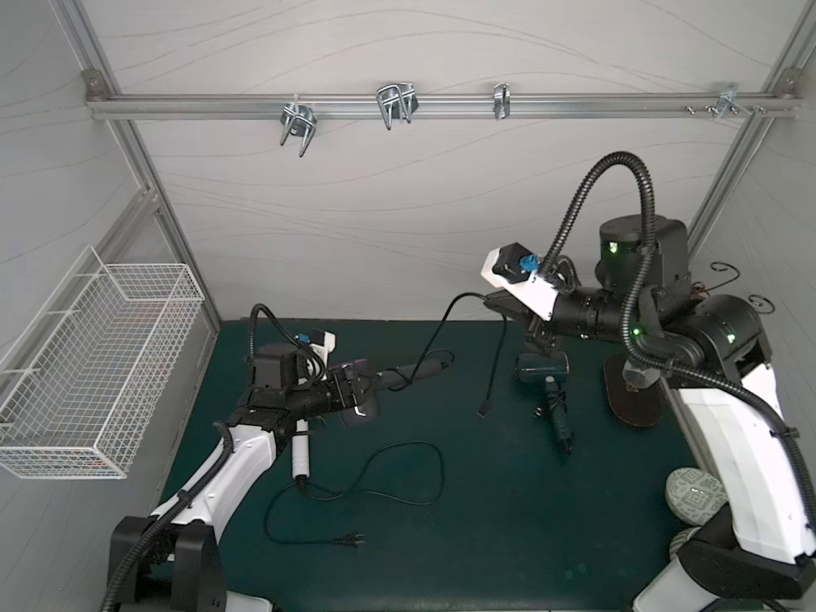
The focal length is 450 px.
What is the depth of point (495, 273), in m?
0.464
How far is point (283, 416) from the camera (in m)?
0.638
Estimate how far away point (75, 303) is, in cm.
71.3
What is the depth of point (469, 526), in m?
0.905
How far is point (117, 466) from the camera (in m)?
0.588
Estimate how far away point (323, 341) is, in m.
0.788
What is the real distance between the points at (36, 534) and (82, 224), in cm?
50.0
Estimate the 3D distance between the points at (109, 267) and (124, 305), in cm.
7.5
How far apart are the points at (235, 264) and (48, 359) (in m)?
0.544
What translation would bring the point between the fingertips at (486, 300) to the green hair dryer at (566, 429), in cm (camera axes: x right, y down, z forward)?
23.7, 22.4, 40.6
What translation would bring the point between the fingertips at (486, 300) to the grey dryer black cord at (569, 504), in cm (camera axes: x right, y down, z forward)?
21.8, 36.4, 33.2
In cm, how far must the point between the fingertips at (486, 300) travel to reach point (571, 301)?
12.8
